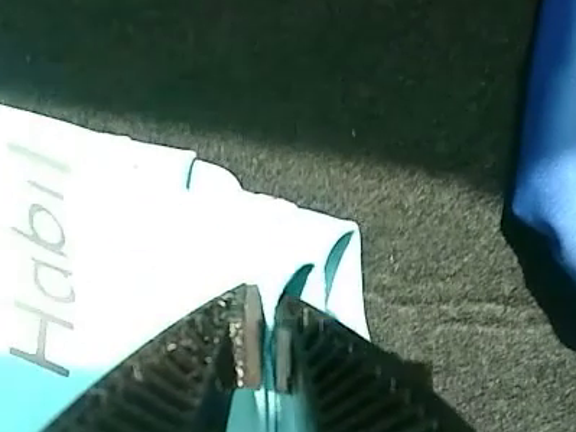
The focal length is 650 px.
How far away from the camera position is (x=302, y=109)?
0.626ft

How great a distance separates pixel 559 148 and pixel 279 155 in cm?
7.7

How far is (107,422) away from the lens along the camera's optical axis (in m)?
0.094

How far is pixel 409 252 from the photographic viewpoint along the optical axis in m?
0.199

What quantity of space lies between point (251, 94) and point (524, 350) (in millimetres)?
115

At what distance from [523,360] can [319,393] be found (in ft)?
0.414

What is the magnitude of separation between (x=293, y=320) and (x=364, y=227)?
78mm

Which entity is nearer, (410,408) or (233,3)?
(410,408)

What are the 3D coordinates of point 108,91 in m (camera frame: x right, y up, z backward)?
(-0.052, 0.036, -0.191)

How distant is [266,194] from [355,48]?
0.050m

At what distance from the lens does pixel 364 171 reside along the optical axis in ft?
0.637

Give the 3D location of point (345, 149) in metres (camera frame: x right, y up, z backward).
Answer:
(0.017, 0.020, -0.193)

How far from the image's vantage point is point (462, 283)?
202 millimetres

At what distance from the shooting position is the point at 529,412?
21.0 cm

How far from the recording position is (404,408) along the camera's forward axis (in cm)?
9.8

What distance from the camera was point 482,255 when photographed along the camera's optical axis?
7.87 inches

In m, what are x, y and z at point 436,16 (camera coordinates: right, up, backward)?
(0.042, 0.057, -0.186)

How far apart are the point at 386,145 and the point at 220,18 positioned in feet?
0.199

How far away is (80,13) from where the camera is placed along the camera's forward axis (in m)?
0.187

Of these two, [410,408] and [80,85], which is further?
[80,85]
